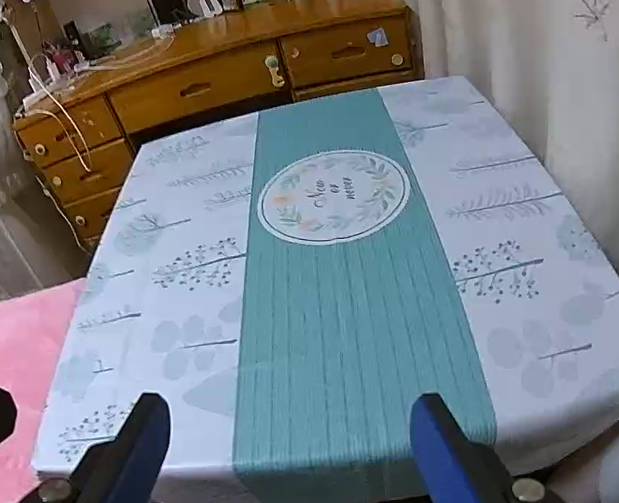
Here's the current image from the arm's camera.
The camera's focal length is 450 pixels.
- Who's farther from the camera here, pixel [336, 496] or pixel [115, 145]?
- Pixel [115, 145]
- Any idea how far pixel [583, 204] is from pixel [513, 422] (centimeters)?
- 31.6 centimetres
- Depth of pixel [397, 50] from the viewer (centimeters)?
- 109.0 centimetres
